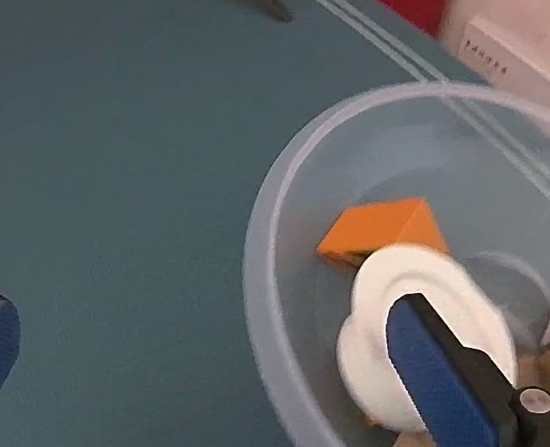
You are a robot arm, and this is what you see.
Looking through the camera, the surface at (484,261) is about 21 cm away.
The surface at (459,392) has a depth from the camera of 8 cm.
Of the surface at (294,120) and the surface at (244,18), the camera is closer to the surface at (294,120).
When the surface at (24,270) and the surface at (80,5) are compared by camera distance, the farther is the surface at (80,5).
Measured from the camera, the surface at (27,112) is 24 cm away.
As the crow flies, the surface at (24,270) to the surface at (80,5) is 23 cm.
